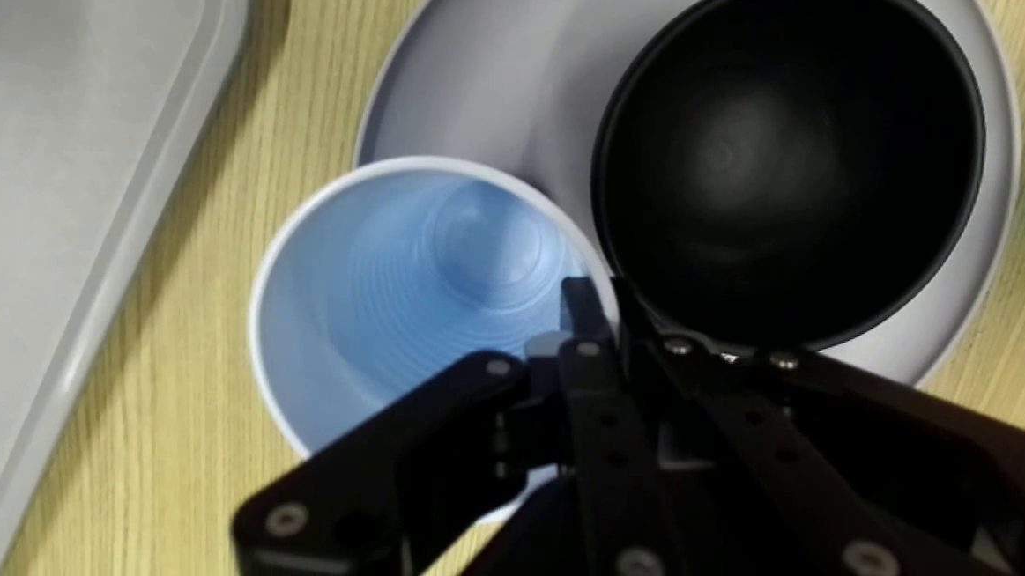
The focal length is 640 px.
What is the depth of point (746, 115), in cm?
24.7
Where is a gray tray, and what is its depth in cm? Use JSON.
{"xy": [41, 249], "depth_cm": 26.7}
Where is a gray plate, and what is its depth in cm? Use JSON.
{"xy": [474, 73], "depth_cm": 24.9}
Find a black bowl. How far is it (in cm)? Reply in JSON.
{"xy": [791, 161], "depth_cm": 25.1}
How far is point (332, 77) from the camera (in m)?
0.253
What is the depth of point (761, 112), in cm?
24.6
